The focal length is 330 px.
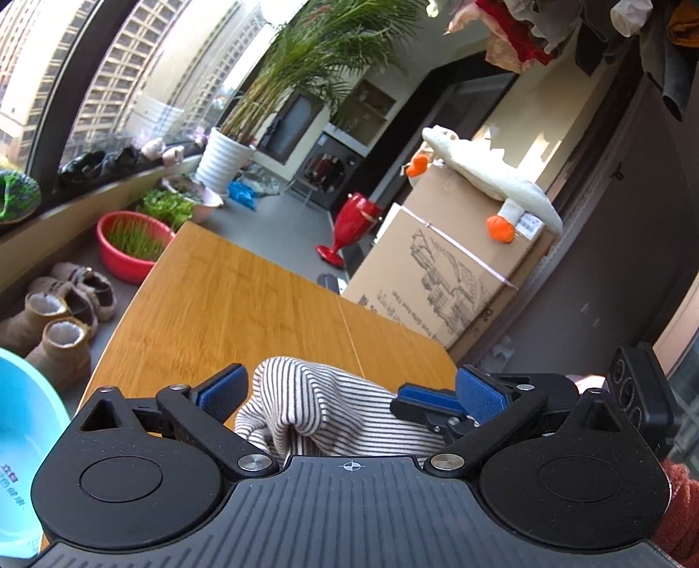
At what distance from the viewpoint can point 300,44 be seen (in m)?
1.59

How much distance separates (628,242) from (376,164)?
300.6 cm

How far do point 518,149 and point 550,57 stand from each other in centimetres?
54.3

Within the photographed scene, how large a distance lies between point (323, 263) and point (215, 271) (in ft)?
6.30

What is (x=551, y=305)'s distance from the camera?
1.89 meters

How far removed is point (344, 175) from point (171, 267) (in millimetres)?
3825

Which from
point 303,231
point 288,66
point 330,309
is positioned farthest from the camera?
point 303,231

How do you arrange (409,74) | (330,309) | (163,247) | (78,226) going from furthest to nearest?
(409,74), (163,247), (78,226), (330,309)

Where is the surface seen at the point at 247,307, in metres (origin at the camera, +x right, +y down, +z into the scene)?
(-0.117, 0.021, 0.358)

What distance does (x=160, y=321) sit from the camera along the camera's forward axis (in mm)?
253

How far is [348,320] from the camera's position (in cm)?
49.0

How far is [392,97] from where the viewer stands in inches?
147.12

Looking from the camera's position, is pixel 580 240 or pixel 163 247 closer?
pixel 163 247

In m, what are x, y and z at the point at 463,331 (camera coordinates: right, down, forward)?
(0.324, 0.124, 0.900)

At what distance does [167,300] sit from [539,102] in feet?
6.01

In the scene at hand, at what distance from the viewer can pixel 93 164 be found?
0.77m

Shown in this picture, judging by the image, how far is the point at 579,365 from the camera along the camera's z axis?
2292 millimetres

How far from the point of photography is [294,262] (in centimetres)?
200.4

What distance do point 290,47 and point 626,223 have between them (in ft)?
8.51

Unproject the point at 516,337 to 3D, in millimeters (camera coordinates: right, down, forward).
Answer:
(1075, 318, 1922)

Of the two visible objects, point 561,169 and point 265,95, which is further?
point 265,95

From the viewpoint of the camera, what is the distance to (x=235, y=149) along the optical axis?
69.49 inches

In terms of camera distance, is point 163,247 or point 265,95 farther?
point 265,95
